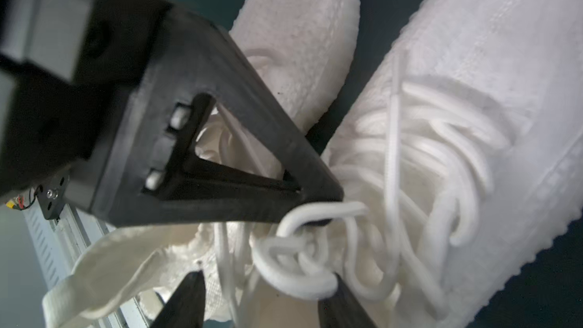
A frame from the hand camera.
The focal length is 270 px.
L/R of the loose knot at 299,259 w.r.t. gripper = right
